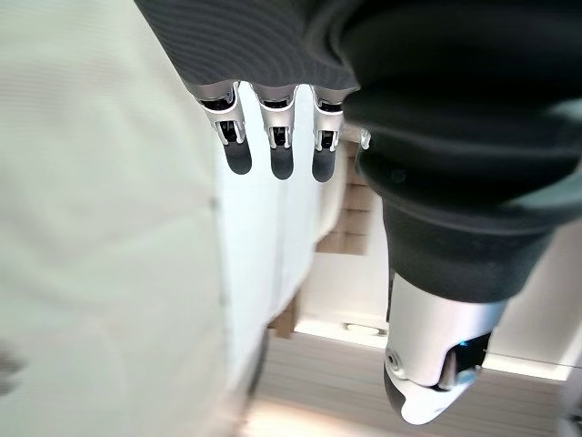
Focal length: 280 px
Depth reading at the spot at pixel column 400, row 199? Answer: about 6.2 cm
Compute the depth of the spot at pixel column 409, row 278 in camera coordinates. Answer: about 7.0 cm
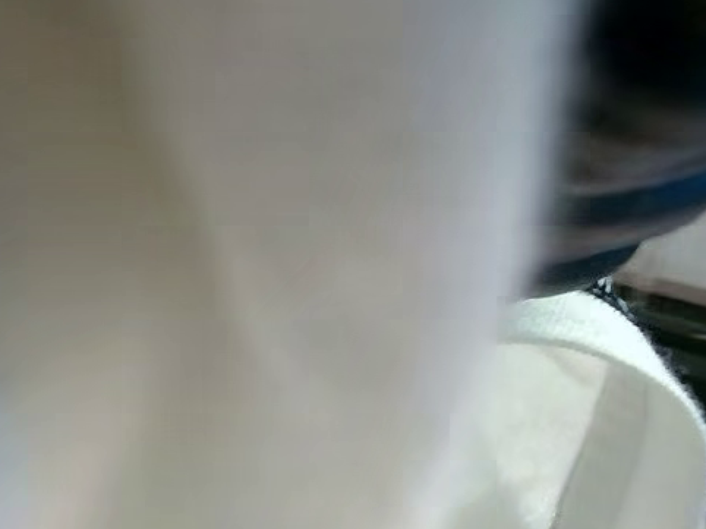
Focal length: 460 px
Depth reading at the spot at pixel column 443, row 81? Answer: about 5.9 cm
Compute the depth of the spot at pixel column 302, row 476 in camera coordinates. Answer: about 7.9 cm
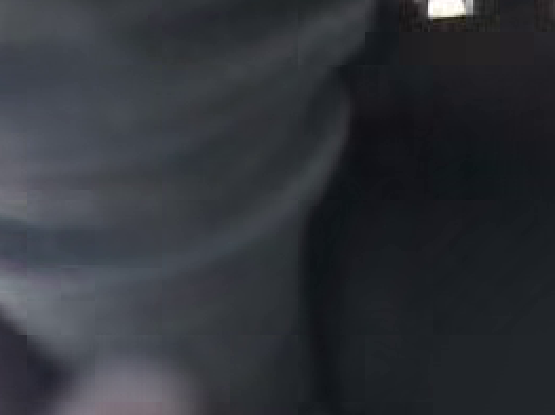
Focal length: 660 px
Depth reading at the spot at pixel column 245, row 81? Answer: about 8.2 cm
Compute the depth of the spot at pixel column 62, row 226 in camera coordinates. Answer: about 7.6 cm
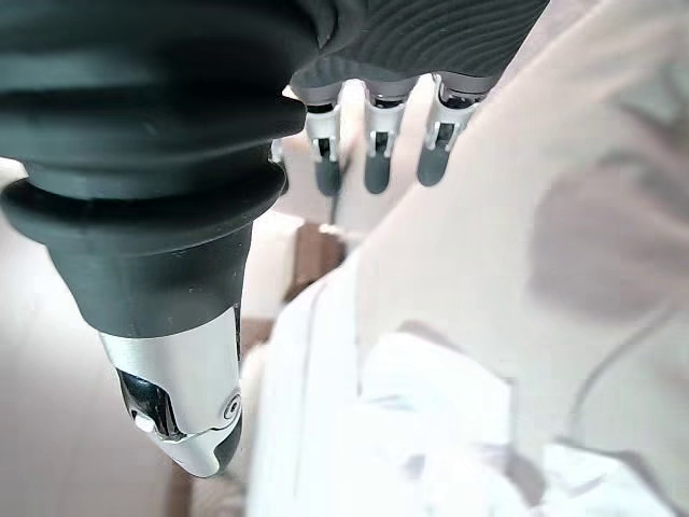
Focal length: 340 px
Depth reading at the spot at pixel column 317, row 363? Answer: about 90.9 cm
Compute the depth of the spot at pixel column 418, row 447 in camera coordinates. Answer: about 43.2 cm
